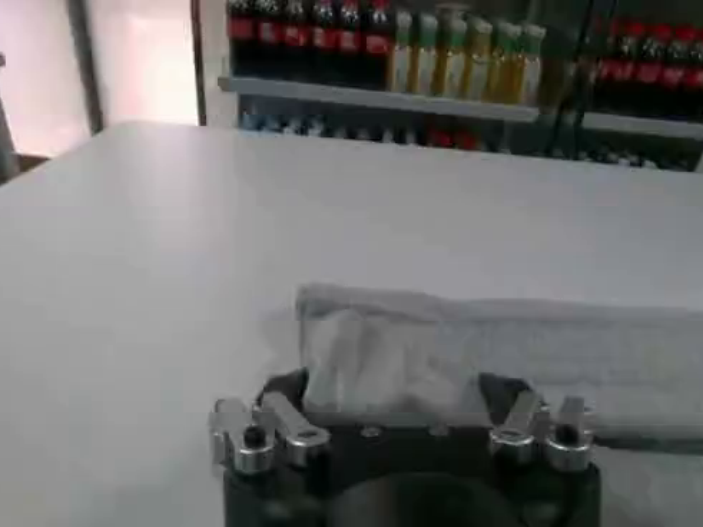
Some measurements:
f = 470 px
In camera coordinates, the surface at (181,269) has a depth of 31.1 centimetres.
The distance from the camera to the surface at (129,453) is 19.0 centimetres.
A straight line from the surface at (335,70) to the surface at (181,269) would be 112.4 centimetres long.
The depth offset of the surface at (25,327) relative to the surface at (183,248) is -8.4 centimetres.
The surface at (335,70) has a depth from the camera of 129.9 centimetres.
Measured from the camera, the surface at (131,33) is 182.9 centimetres away.
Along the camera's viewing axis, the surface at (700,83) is 128.4 centimetres out.
